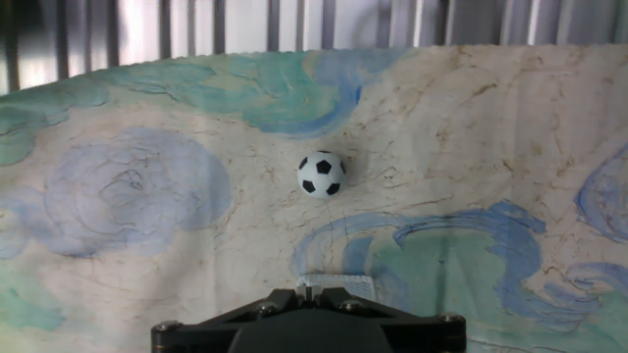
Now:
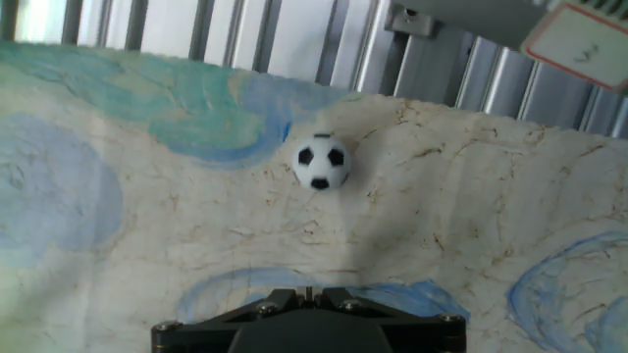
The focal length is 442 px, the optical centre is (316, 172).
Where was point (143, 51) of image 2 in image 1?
[228, 52]
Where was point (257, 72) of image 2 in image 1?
[325, 49]
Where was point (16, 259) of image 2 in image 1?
[149, 248]
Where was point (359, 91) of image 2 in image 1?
[416, 46]
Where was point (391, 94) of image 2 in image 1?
[443, 43]
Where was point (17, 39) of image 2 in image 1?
[122, 64]
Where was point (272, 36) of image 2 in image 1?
[332, 16]
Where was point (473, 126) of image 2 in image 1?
[520, 58]
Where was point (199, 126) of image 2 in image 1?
[284, 106]
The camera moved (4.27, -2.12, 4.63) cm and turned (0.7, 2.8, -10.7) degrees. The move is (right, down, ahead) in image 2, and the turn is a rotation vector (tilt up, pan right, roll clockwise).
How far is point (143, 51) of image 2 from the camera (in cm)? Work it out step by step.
In image 1: (228, 52)
Lens distortion: small
Without the rotation = (228, 52) rotated by (-0.7, -2.8, 10.7) degrees = (229, 40)
Shift in x = 229 − 143 = 86 px
Pixels from centre = 229 − 316 = -87 px
Depth = (focal length × move right − pixels from centre × move ahead) / shift = (442 × 4.27 − (-87) × 4.63) / 86 = (1887.34 − (-402.81)) / 86 = 2290.15 / 86 = 26.6 cm
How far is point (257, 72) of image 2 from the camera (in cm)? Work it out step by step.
In image 1: (325, 49)
Lens distortion: small
Without the rotation = (325, 49) rotated by (-0.7, -2.8, 10.7) degrees = (326, 57)
Shift in x = 326 − 257 = 69 px
Pixels from centre = 326 − 316 = 10 px
Depth = (focal length × move right − pixels from centre × move ahead) / shift = (442 × 4.27 − 10 × 4.63) / 69 = (1887.34 − 46.3) / 69 = 1841.04 / 69 = 26.7 cm
